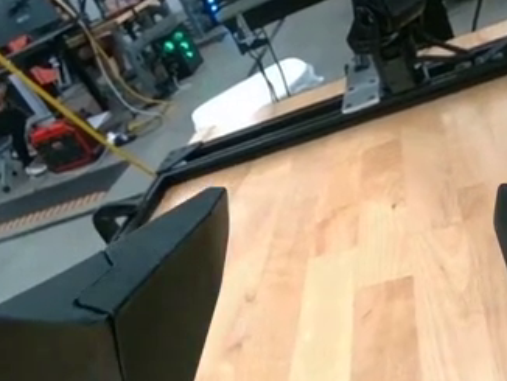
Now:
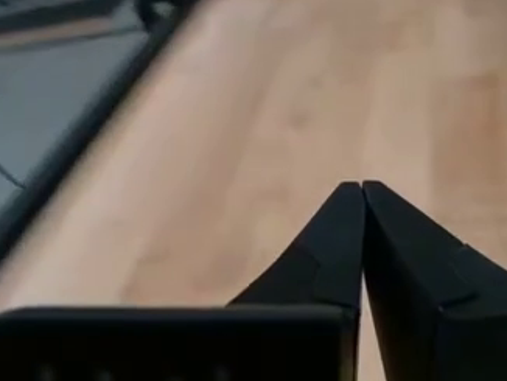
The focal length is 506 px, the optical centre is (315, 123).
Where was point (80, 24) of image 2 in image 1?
[79, 201]
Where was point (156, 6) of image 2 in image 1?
[113, 220]
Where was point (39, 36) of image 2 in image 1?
[40, 219]
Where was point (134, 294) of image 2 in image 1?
out of view
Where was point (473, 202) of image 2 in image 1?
out of view
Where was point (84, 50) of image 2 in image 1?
[83, 228]
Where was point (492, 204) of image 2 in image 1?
out of view
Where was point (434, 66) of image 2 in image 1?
[358, 270]
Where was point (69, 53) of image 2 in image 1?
[68, 233]
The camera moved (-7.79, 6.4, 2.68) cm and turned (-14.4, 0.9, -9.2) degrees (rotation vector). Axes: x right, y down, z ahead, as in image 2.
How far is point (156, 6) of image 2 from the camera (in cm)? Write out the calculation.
In image 1: (113, 220)
Lens distortion: small
Corrected for the turn = (113, 220) rotated by (14.4, -0.9, 9.2) degrees = (103, 58)
Parallax in x = 103 - 156 = -53 px
Pixels from centre = 103 - 315 = -212 px
Depth = (focal length * move right - pixels from centre * move ahead) / parallax = (506 * (-7.79) - (-212) * 2.68) / (-53) = (-3941.74 - (-568.16)) / (-53) = -3373.58 / (-53) = 63.7 cm
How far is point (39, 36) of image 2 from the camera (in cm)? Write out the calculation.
In image 1: (40, 219)
Lens distortion: small
Corrected for the turn = (40, 219) rotated by (14.4, -0.9, 9.2) degrees = (29, 46)
Parallax in x = 29 - 39 = -10 px
Pixels from centre = 29 - 315 = -286 px
Depth = (focal length * move right - pixels from centre * move ahead) / parallax = (506 * (-7.79) - (-286) * 2.68) / (-10) = (-3941.74 - (-766.48)) / (-10) = -3175.26 / (-10) = 317.5 cm
